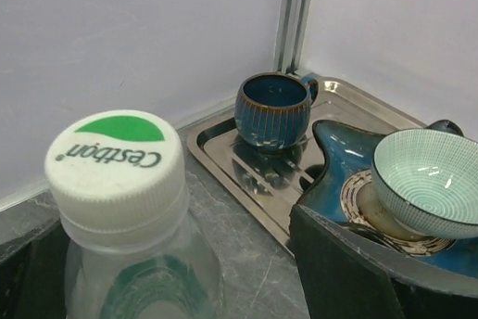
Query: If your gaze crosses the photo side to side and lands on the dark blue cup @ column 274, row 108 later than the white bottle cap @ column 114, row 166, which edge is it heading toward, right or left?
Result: Right
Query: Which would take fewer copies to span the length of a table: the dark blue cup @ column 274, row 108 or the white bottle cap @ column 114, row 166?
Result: The dark blue cup
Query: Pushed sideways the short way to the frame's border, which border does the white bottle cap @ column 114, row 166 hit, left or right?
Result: Left
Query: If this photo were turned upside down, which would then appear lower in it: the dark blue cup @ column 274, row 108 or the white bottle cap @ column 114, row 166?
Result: The dark blue cup
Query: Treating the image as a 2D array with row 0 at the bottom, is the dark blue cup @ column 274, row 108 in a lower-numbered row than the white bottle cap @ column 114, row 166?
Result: No
